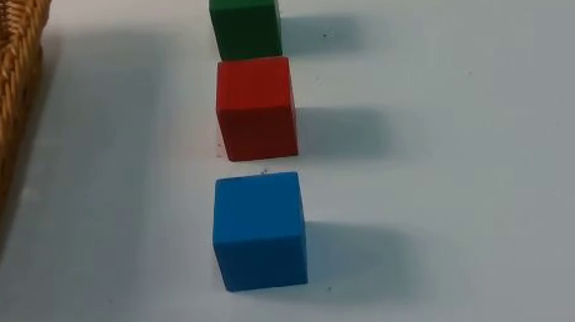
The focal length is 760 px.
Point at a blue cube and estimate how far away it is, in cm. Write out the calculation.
Pixel: (260, 230)
Endpoints: (252, 176), (264, 288)
Size in pixels = √((264 - 252)² + (288 - 176)²) = 113 px
Real size ≈ 6.7 cm
Distance from the camera = focal length · real size / size in pixels = 760 · 6.7 / 113 = 45.1 cm
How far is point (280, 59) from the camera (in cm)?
49.8
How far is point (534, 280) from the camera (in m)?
0.445
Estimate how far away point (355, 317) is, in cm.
43.6
